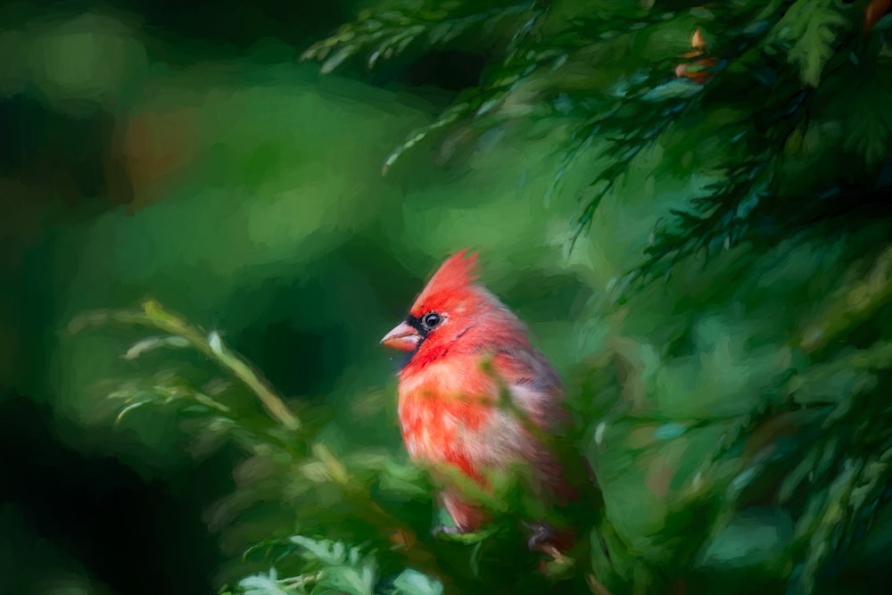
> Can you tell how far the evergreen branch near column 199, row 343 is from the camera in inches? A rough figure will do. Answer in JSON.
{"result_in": 25}
